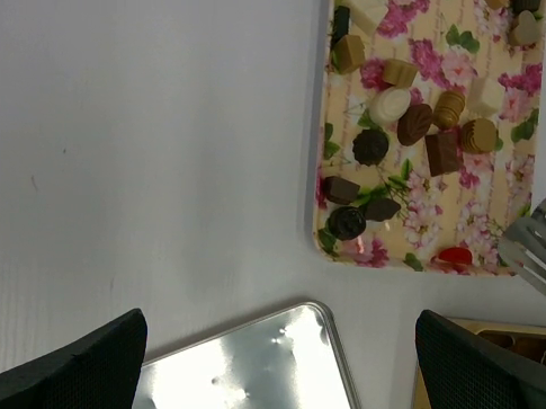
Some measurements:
Jaw opening for the dark round at column 346, row 224 (m)? Just the number.
Answer:
0.027
Jaw opening for the brown chocolate at column 442, row 157 (m)? Just the number.
Answer:
0.023
How long is the brown chocolate at column 442, row 157 from one end to the other (m)? Just the number.
Answer:
0.034
How far is the brown chocolate at column 442, row 157 from me, looking through this camera (m)? Just the number.
Answer:
0.368
